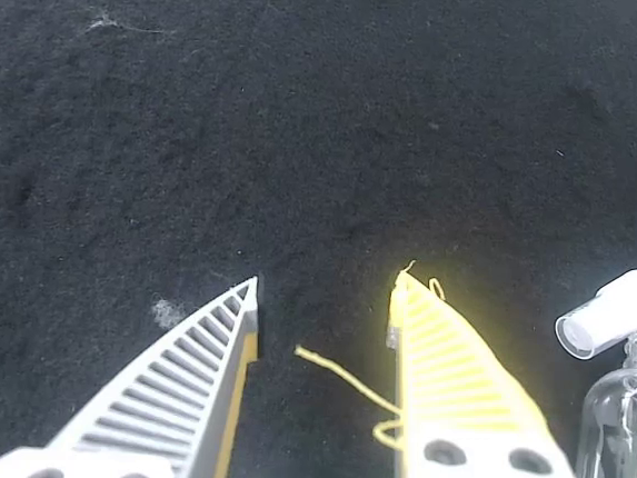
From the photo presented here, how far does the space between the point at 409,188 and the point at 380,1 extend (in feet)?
0.409

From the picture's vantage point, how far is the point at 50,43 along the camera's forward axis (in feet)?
0.753

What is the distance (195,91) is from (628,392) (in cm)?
20.4

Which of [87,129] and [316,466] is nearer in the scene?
[316,466]

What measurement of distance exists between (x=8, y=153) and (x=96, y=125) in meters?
0.035

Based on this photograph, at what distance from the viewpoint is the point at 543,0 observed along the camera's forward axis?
0.304 meters

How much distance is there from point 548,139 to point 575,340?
0.105 meters

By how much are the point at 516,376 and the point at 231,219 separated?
12.3 cm

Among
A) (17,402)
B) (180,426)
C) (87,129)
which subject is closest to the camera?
(180,426)

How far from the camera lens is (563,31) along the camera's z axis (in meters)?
0.293

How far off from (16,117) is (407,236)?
16.9cm

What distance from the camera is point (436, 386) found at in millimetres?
98

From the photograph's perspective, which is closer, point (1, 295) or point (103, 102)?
point (1, 295)

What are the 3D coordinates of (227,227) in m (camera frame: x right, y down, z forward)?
(-0.036, -0.005, 0.199)

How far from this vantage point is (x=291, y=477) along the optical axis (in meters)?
0.162

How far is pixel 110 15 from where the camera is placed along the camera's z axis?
0.243 metres

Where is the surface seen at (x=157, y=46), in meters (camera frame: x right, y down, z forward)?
(-0.076, -0.091, 0.238)

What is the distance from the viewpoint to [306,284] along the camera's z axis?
19.3 cm

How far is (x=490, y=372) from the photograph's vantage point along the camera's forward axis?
0.098 meters

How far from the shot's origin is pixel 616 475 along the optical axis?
0.517 ft

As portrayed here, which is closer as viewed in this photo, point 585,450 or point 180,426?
point 180,426

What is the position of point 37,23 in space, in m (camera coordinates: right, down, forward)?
(-0.131, -0.100, 0.234)

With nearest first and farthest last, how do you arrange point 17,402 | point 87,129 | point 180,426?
point 180,426
point 17,402
point 87,129
